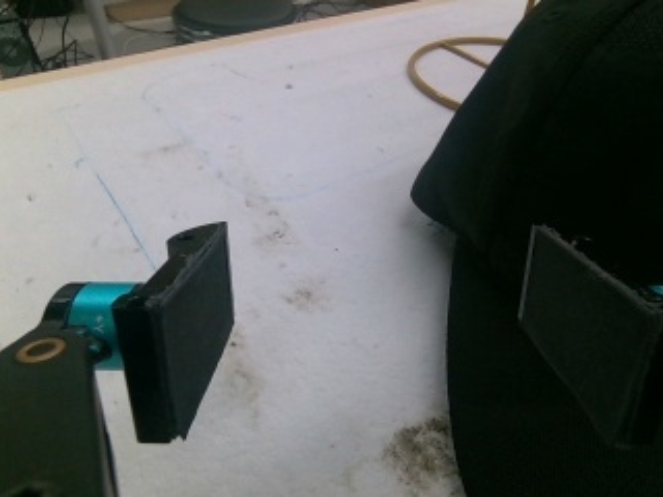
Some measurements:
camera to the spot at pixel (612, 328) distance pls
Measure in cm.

~7.5 cm.

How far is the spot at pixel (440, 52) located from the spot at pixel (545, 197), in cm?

~27.9 cm.

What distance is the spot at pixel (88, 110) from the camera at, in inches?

~11.4 in.

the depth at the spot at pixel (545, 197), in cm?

~16.1 cm.

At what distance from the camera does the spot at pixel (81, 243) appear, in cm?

~20.0 cm.

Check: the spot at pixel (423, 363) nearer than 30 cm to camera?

Yep.

